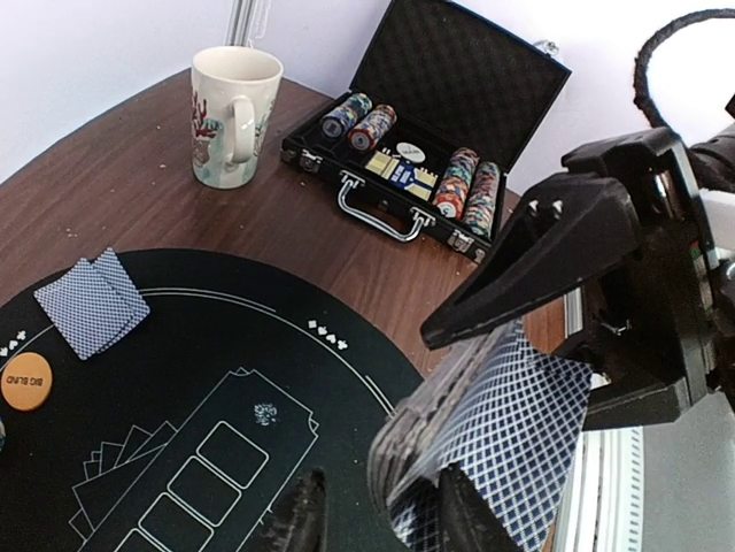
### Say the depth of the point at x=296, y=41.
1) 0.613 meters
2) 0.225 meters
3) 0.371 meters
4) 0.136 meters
1

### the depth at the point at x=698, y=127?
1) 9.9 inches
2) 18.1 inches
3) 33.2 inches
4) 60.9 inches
2

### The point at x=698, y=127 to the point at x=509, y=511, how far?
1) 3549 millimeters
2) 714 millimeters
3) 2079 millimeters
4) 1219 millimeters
2

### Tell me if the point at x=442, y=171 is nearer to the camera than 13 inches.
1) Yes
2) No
2

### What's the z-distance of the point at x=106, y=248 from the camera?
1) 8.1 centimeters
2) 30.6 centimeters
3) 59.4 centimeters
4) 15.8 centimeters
2

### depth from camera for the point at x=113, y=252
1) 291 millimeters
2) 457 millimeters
1

